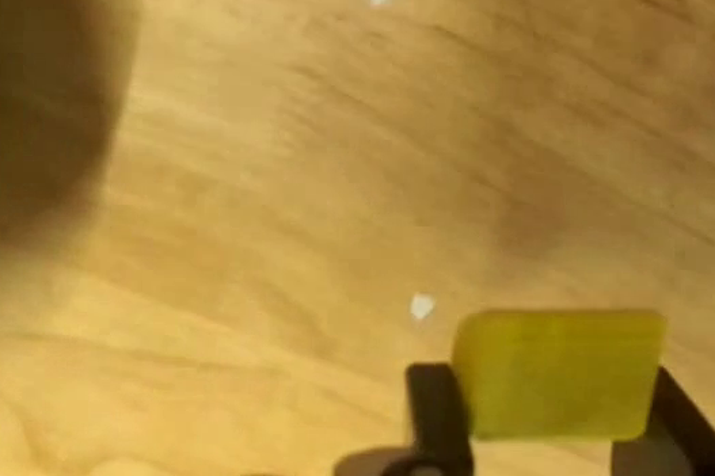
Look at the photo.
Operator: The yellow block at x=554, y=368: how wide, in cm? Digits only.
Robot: 2.0
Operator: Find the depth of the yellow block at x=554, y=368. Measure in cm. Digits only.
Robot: 15.1
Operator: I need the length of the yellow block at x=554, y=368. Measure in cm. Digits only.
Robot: 3.1
